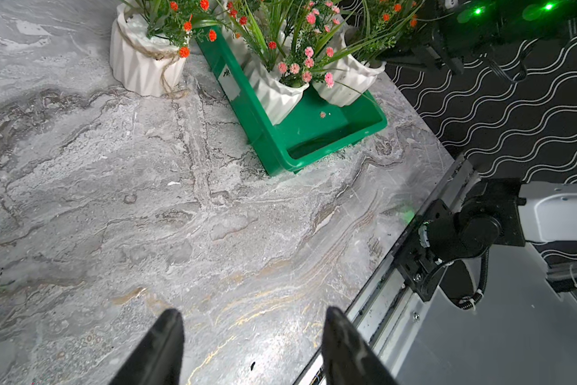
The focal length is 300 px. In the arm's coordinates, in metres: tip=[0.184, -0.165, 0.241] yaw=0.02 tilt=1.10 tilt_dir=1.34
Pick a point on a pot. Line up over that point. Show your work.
Pot: at (147, 65)
Where the gripper would land: (143, 352)
Offset right in the picture: about -0.055 m
Offset up in the picture: about 0.263 m
Picture right, in the arm's axes = (cos(yaw), sin(yaw)) = (cos(0.02), sin(0.02)) = (1.000, 0.020)
Picture up, in the arm's axes = (-sin(yaw), cos(yaw)) = (-0.020, 1.000)
Move = offset right * picture right + offset up * picture up = -0.055 * (1.000, 0.020) + 0.263 * (-0.020, 1.000) = (-0.060, 0.262) m
Target = tip + move = (0.184, -0.165) + (-0.060, 0.262) = (0.124, 0.097) m
Length of the move = sqrt((-0.060)^2 + 0.262^2) = 0.269 m
Lined up before the move (within 0.02 m)? 0.269 >= 0.02, so no
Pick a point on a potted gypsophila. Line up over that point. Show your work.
Potted gypsophila: at (168, 7)
Where the gripper would land: (143, 352)
Offset right in the picture: about -0.047 m (measured in the arm's xy plane; from this camera angle, the point appears right of the landing spot)
Offset up in the picture: about 0.276 m
Picture right, in the arm's axes = (cos(yaw), sin(yaw)) = (cos(0.02), sin(0.02)) = (1.000, 0.020)
Picture up, in the arm's axes = (-sin(yaw), cos(yaw)) = (-0.020, 1.000)
Move = offset right * picture right + offset up * picture up = -0.047 * (1.000, 0.020) + 0.276 * (-0.020, 1.000) = (-0.053, 0.275) m
Target = tip + move = (0.184, -0.165) + (-0.053, 0.275) = (0.131, 0.110) m
Length of the move = sqrt((-0.053)^2 + 0.275^2) = 0.280 m
Lined up before the move (within 0.02 m)? 0.280 >= 0.02, so no
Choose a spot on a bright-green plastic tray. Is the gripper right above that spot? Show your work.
Bright-green plastic tray: at (302, 135)
Where the gripper would land: (143, 352)
Offset right in the picture: about 0.192 m
Offset up in the picture: about 0.282 m
Picture right, in the arm's axes = (cos(yaw), sin(yaw)) = (cos(0.02), sin(0.02)) = (1.000, 0.020)
Picture up, in the arm's axes = (-sin(yaw), cos(yaw)) = (-0.020, 1.000)
Move = offset right * picture right + offset up * picture up = 0.192 * (1.000, 0.020) + 0.282 * (-0.020, 1.000) = (0.186, 0.286) m
Target = tip + move = (0.184, -0.165) + (0.186, 0.286) = (0.370, 0.121) m
Length of the move = sqrt(0.186^2 + 0.286^2) = 0.341 m
Lined up (within 0.02 m)? 0.341 >= 0.02, so no
